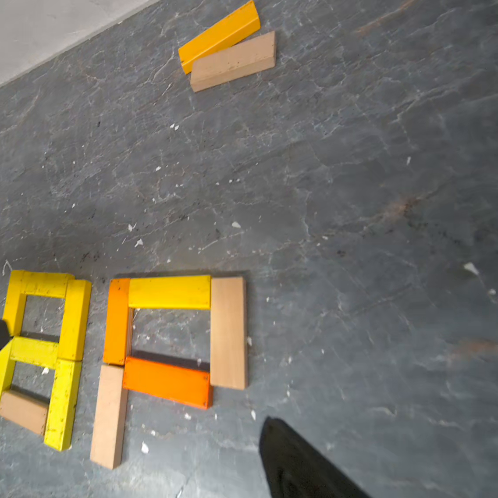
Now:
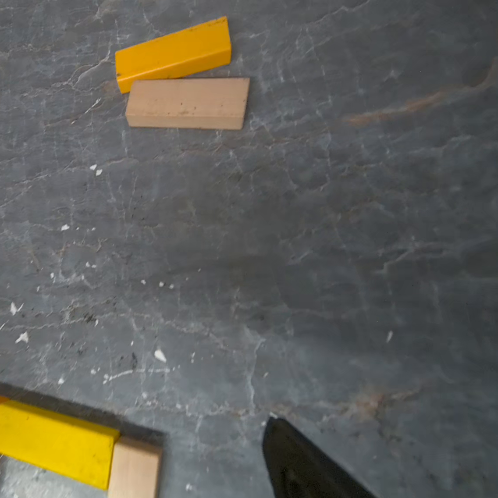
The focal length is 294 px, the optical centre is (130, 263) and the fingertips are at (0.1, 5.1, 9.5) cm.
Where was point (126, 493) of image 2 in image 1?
[223, 302]
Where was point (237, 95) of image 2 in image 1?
[267, 43]
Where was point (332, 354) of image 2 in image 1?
[365, 185]
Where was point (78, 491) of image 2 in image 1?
[190, 324]
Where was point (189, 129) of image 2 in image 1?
[237, 79]
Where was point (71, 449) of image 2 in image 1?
[181, 290]
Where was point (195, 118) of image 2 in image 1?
[239, 68]
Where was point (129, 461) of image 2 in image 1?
[223, 284]
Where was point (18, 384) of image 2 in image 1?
[140, 271]
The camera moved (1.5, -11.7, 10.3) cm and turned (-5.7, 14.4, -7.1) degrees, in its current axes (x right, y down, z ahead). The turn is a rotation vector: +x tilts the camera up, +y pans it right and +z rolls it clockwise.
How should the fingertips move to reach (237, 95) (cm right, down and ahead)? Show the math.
Same point in image 1: (267, 43)
Lens distortion: small, but non-square pixels can throw off triangulation
Depth ≈ 21.1 cm
Right of the camera ≈ 7.7 cm
Down from the camera ≈ -11.2 cm
From the fingertips = (right, down, depth) - fingertips = (7.7, -11.2, 21.1) - (0.1, 5.1, 9.5) = (7.6, -16.3, 11.6) cm
Would the fingertips close on that exact spot? no
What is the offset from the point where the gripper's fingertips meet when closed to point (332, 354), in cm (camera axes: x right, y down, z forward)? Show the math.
Same point in image 1: (365, 185)
Lens distortion: small, but non-square pixels can throw off triangulation
Depth ≈ 17.6 cm
Right of the camera ≈ 12.2 cm
Down from the camera ≈ 5.1 cm
From the fingertips = (right, down, depth) - fingertips = (12.2, 5.1, 17.6) - (0.1, 5.1, 9.5) = (12.1, 0.0, 8.1) cm
Would the fingertips close on that exact spot? no
